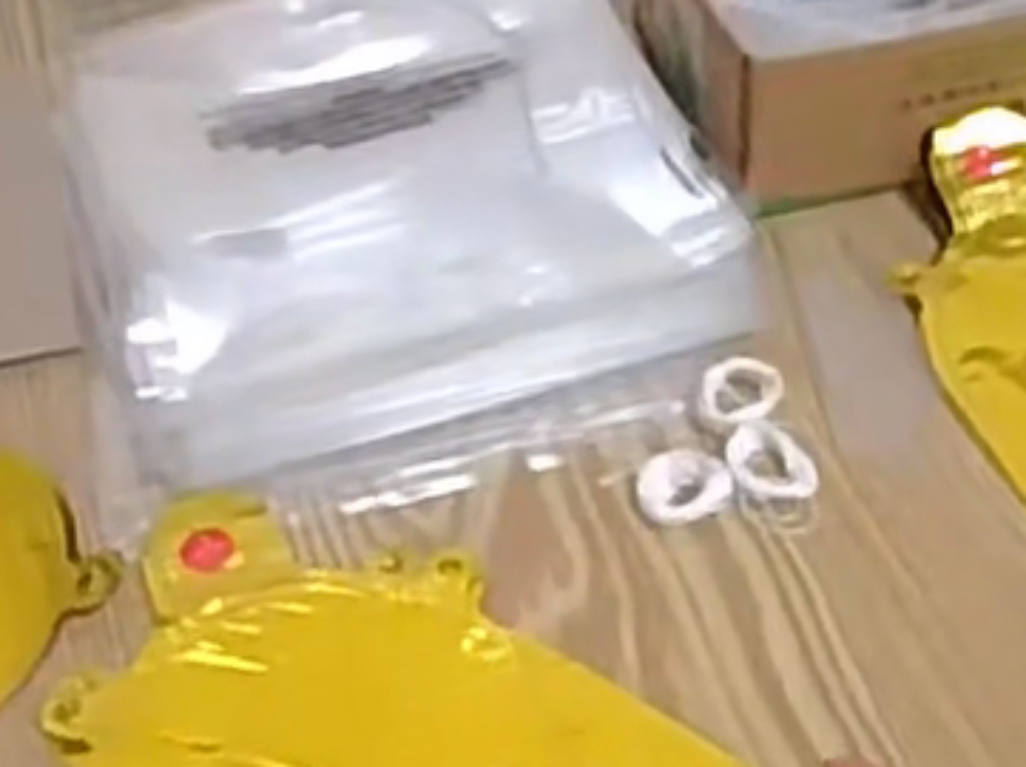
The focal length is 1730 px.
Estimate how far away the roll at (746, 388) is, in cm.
53.9
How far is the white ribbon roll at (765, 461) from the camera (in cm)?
51.9
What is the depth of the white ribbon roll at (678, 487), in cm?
51.3
